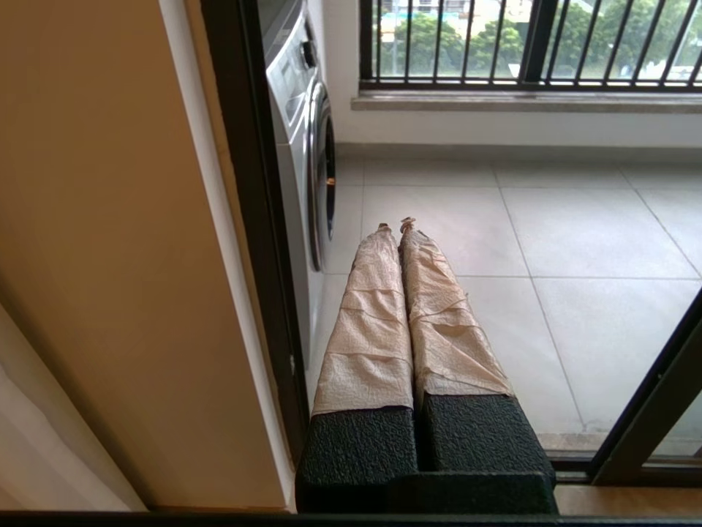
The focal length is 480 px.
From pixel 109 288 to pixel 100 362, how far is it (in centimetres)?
17.3

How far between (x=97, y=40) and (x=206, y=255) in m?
0.242

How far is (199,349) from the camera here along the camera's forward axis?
0.679m

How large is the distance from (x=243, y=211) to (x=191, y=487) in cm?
69.0

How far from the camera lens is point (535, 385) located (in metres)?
1.271

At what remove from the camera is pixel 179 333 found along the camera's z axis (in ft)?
2.158

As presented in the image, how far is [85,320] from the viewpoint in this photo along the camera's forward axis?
0.646m

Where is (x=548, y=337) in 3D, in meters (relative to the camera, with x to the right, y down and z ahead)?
(0.574, 0.216, 1.371)

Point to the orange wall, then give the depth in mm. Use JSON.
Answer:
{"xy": [69, 219], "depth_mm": 531}

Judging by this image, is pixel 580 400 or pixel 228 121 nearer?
pixel 228 121

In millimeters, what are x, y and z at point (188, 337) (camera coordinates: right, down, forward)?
(-227, 104, 662)

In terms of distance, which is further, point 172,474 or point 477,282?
point 477,282

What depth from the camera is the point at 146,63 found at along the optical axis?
41.4 centimetres

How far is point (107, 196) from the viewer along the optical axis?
508 mm

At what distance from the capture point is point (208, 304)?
615mm

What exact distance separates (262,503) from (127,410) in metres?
0.411

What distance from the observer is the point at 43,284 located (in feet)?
1.978

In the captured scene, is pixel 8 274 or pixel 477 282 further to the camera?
pixel 477 282
